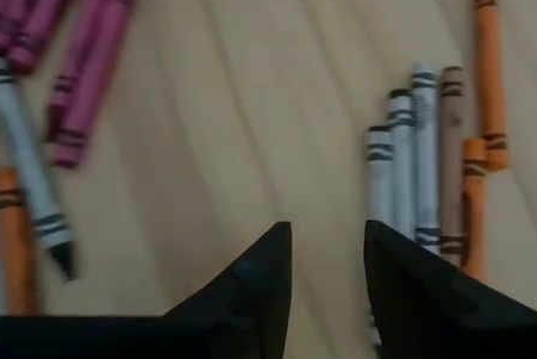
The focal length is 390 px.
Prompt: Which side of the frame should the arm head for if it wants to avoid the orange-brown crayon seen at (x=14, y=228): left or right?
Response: right

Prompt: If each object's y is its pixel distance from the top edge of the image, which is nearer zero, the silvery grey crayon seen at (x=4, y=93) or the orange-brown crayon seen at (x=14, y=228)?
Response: the silvery grey crayon

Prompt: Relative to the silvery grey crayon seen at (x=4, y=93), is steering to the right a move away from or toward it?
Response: away from

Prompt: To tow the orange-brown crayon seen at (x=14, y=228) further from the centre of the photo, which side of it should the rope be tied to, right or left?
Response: left

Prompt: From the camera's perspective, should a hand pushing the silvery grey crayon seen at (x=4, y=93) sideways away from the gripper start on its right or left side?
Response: right

